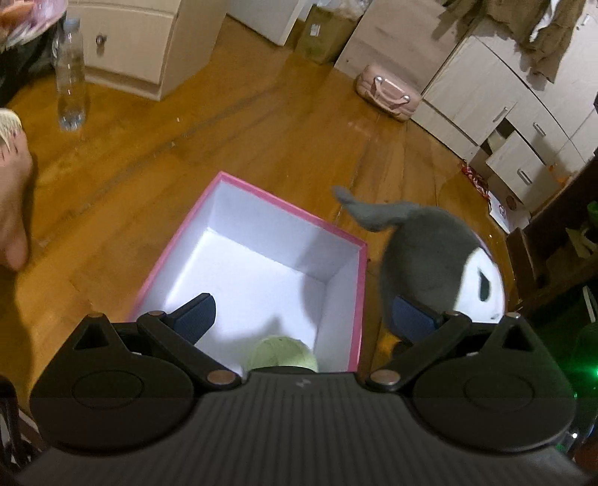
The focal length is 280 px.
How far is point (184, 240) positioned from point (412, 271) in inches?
8.65

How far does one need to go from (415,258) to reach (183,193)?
13.55 inches

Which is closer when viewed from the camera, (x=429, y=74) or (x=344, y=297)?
(x=344, y=297)

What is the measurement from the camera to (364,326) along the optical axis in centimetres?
39.8

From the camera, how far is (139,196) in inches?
14.15

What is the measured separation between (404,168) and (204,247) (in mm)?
657

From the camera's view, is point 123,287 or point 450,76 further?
point 450,76

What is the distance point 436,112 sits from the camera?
43.85 inches

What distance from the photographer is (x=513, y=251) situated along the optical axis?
0.826 meters

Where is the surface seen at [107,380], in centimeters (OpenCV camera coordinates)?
(-4.8, 3.6, 4.9)

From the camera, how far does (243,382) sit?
65 millimetres

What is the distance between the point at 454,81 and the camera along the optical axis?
0.985m

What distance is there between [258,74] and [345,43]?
63.2 centimetres

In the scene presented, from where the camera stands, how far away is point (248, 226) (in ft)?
1.177

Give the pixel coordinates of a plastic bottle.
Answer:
(71, 75)

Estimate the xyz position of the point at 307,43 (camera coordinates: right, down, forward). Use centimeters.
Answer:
(2.1, -88.3, 109.1)

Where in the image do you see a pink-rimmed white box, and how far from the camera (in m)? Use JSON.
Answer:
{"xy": [360, 284], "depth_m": 0.311}

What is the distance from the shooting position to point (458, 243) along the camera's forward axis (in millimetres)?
188

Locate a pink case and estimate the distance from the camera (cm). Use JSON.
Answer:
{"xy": [389, 92], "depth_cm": 97.5}

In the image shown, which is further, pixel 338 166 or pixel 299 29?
pixel 299 29
